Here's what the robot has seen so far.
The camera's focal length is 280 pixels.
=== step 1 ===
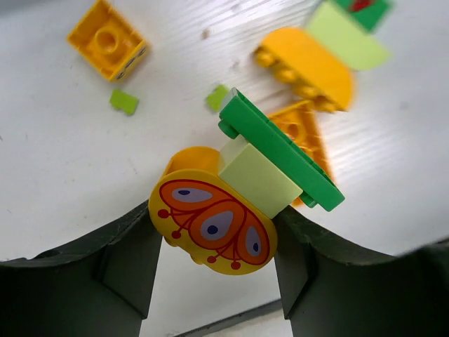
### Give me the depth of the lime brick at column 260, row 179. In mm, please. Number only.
110

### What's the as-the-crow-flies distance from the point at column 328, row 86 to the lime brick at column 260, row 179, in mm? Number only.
81

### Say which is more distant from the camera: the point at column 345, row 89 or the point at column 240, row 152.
point at column 345, row 89

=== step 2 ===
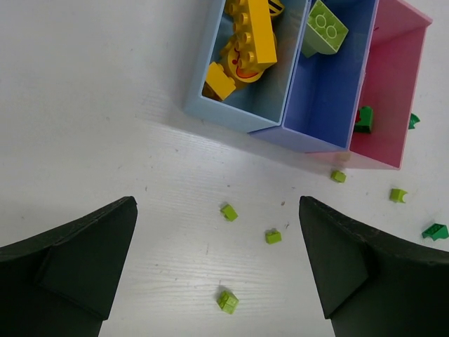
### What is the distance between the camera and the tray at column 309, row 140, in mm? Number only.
253

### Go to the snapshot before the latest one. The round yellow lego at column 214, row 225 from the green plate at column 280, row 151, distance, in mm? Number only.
40

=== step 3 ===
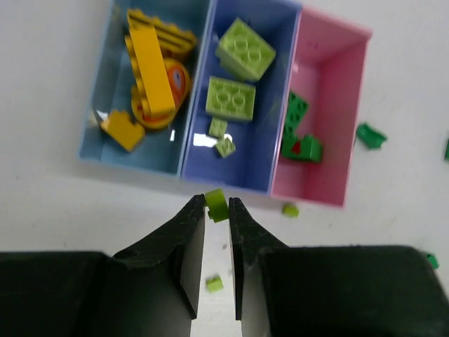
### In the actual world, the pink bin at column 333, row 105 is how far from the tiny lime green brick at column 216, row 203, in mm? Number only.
202

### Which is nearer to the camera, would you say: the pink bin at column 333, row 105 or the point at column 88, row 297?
point at column 88, row 297

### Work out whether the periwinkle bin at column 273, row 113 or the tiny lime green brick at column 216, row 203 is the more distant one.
periwinkle bin

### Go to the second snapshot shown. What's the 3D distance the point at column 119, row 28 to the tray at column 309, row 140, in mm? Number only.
204

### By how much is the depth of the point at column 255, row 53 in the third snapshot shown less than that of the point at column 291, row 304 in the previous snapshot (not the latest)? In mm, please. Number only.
71

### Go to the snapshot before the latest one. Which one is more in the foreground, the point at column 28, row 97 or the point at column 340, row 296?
point at column 340, row 296

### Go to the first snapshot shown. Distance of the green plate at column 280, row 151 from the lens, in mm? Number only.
105

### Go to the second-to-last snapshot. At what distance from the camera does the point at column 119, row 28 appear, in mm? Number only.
253

